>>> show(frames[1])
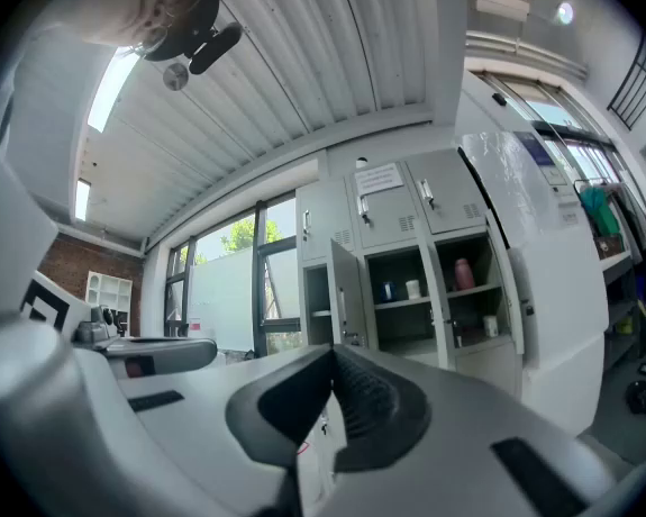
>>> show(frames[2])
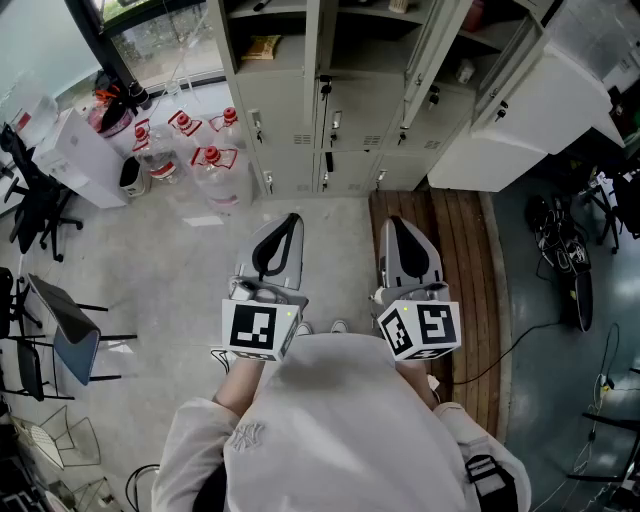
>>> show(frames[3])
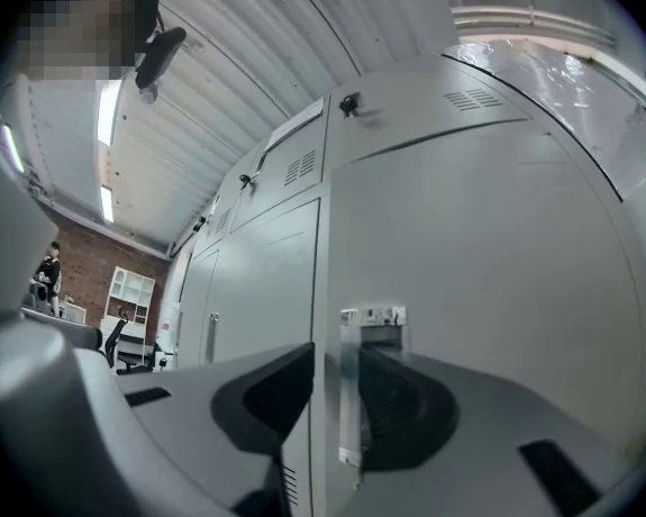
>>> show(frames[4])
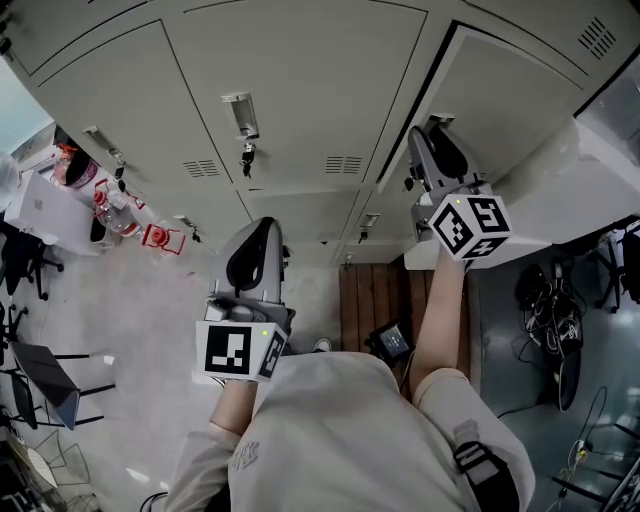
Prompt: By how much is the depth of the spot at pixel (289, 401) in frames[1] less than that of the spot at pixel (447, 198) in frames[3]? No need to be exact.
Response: 5 cm

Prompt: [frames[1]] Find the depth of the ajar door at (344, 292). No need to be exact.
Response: 50 cm

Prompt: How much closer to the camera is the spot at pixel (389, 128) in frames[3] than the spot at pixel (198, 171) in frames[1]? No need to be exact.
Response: 159 cm

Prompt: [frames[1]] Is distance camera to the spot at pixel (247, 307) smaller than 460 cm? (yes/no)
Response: Yes

